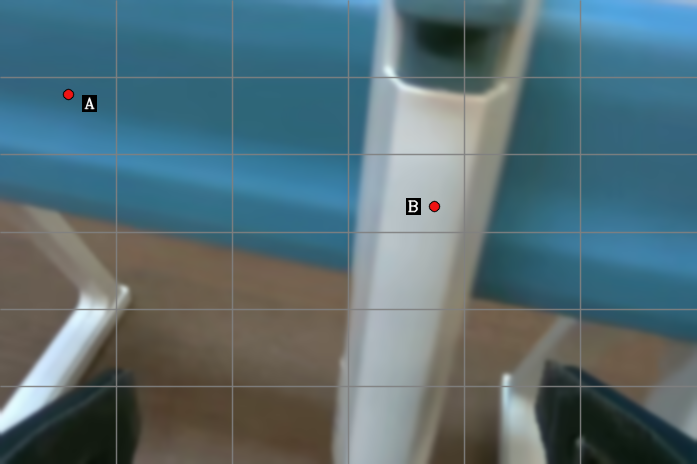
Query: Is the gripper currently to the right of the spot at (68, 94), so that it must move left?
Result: yes
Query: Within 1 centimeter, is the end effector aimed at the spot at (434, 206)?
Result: no
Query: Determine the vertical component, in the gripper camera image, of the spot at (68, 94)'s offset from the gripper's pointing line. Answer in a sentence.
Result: The gripper's vertical error to the spot at (68, 94), expressed in its own frame, is 3.6 centimeters up.
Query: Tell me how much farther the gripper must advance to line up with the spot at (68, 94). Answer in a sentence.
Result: Ignoring sideways offset, the spot at (68, 94) is ahead of the fingertips along the approach axis by 5.8 centimeters.
